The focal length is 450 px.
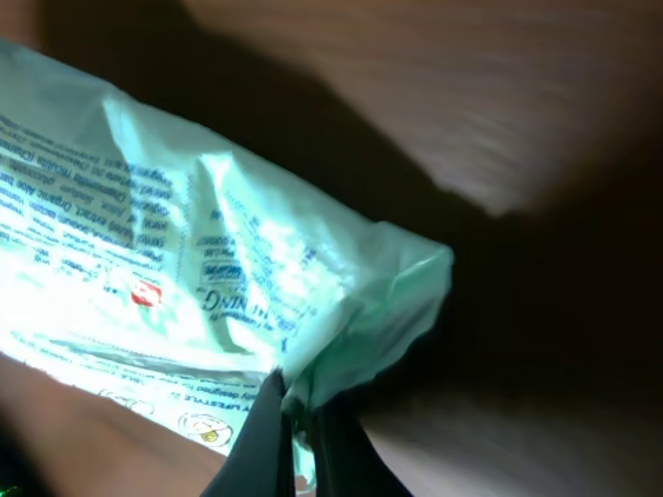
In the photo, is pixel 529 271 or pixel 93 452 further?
pixel 93 452

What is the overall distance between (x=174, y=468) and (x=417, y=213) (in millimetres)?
147

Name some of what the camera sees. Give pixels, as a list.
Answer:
- packet (133,235)

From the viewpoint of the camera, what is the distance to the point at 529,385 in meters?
0.070

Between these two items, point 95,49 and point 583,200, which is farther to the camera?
point 95,49

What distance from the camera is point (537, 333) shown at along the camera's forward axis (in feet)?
0.219

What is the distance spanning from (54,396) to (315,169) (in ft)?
0.792

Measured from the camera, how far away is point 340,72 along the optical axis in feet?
0.224

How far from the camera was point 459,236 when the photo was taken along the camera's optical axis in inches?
2.69

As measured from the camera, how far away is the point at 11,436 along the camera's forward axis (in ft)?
1.191

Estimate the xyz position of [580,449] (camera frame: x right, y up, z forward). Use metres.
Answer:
(0.036, -0.030, 0.069)

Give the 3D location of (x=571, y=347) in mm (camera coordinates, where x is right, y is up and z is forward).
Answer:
(33, -14, 65)

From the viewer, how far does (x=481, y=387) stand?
7.5cm

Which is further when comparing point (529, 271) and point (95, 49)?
point (95, 49)

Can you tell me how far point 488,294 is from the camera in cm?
6.9

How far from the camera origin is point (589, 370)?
0.064 meters

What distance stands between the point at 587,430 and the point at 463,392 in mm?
18

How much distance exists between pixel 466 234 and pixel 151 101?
2.96 inches
